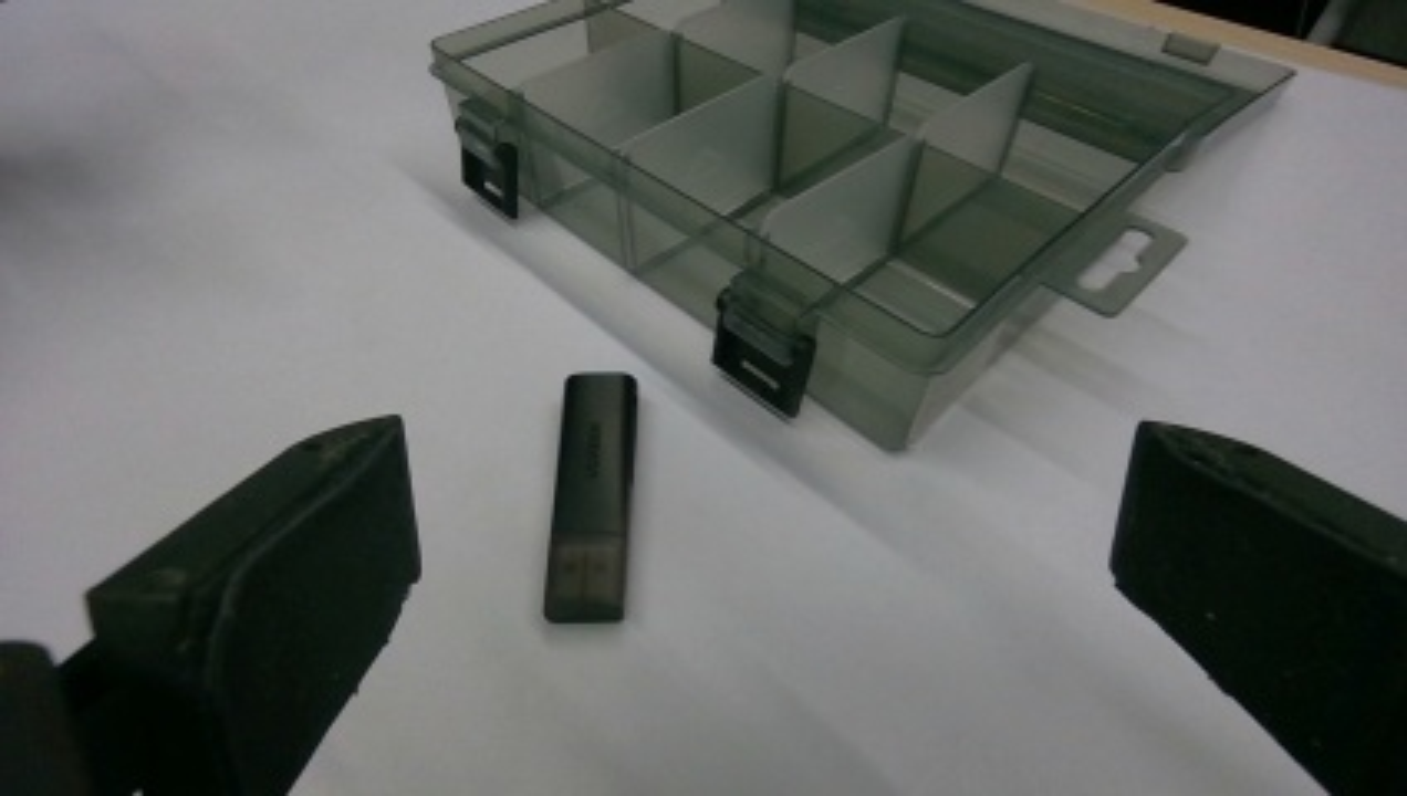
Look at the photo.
how wide would u say the small black memory stick is
I'd estimate 1.6 centimetres.
What's the depth of the small black memory stick in this frame?
The depth is 14.7 centimetres.
